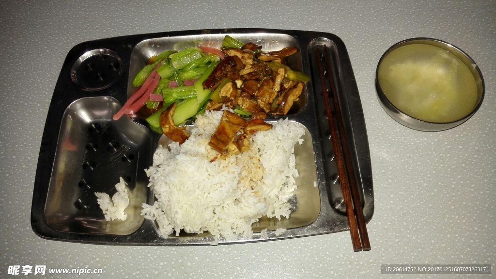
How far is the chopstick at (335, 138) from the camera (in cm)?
40.9
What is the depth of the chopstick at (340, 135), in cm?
41.0
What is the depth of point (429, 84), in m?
0.401
